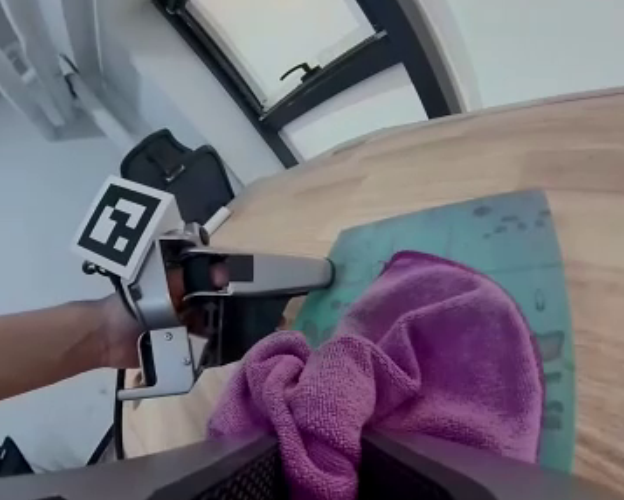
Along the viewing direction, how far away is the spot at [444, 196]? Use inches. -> The spot at [444, 196] lies at roughly 10.2 inches from the camera.
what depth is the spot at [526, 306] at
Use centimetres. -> The spot at [526, 306] is at a depth of 9.7 centimetres.
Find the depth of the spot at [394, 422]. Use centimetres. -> The distance between the lens and the spot at [394, 422] is 8.8 centimetres.
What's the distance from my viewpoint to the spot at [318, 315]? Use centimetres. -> The spot at [318, 315] is at a depth of 18.5 centimetres.
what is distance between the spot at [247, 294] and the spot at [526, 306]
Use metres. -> The direct distance between the spot at [247, 294] and the spot at [526, 306] works out to 0.161 metres.
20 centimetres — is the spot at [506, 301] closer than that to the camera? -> Yep
